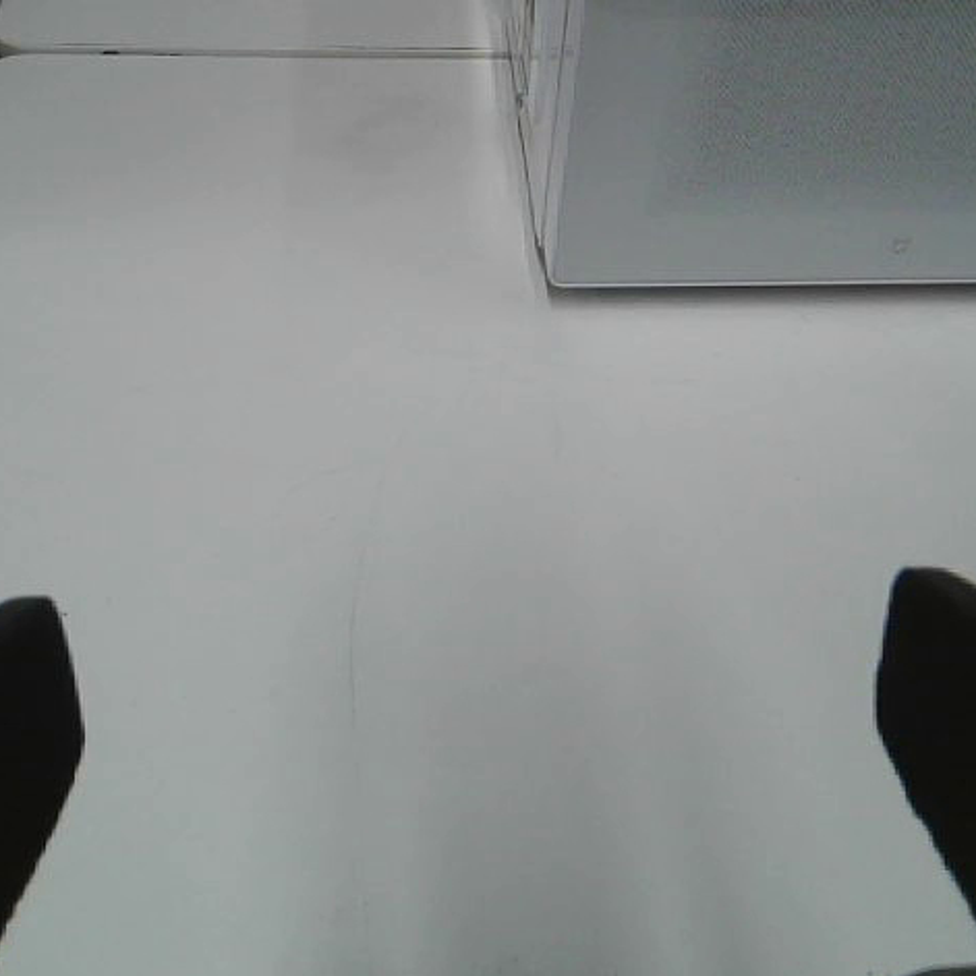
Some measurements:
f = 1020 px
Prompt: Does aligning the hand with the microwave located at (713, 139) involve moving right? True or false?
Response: True.

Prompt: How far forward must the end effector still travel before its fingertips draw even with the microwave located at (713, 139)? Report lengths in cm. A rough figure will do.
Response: 40 cm.

